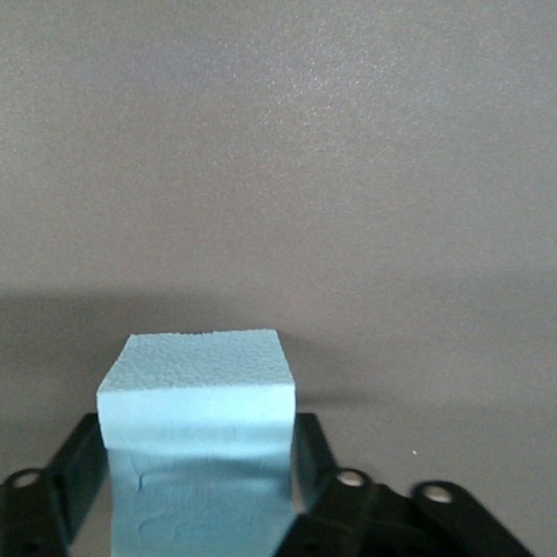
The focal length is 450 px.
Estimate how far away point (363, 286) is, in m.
0.18
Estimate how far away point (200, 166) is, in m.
0.17
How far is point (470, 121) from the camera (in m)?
0.17
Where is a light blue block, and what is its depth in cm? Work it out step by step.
Location: (197, 406)
Endpoints: (105, 443), (290, 443)
Span in pixels = 290 − 105 = 185 px
Physical span ≈ 5.6 cm
Distance from the camera = focal length × physical span / span in pixels = 450 × 5.6 / 185 = 13.6 cm
